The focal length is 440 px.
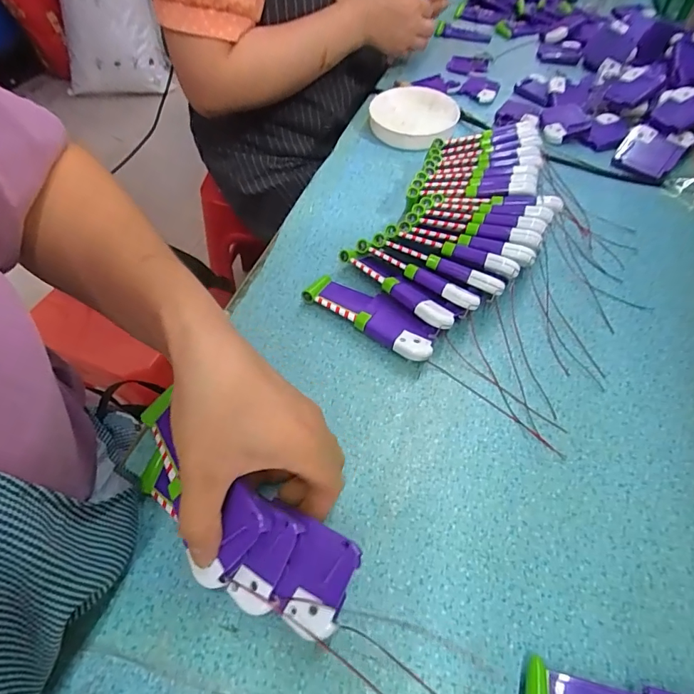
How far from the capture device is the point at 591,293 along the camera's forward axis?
1.336 feet

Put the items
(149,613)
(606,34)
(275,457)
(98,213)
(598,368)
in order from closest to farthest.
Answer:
(275,457), (149,613), (98,213), (598,368), (606,34)

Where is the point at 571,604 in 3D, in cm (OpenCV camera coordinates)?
(13.3, 15.2, 26.0)

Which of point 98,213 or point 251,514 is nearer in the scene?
point 251,514

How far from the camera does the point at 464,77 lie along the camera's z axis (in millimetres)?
663

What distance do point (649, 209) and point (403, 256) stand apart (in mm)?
305

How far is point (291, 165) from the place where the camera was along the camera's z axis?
2.415 ft

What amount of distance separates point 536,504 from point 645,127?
1.617 feet

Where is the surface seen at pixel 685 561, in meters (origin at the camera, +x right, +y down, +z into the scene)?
(0.210, 0.133, 0.273)

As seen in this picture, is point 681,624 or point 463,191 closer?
point 681,624

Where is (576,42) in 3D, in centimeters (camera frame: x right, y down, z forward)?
(36.0, -47.8, 69.2)

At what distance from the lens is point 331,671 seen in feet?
0.783

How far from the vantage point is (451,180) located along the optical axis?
442 mm

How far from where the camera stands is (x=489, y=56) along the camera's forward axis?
69.9 cm

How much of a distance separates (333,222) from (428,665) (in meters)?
0.381

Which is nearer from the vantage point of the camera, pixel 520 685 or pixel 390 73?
pixel 520 685

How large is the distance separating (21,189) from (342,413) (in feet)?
0.796

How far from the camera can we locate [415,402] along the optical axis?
1.106 feet

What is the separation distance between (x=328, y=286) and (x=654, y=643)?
0.327 m

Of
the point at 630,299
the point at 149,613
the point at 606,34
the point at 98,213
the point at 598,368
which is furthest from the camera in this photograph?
the point at 606,34

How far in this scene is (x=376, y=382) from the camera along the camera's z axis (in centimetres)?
34.7

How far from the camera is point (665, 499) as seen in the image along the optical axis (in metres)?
0.297

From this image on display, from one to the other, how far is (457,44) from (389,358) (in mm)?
667
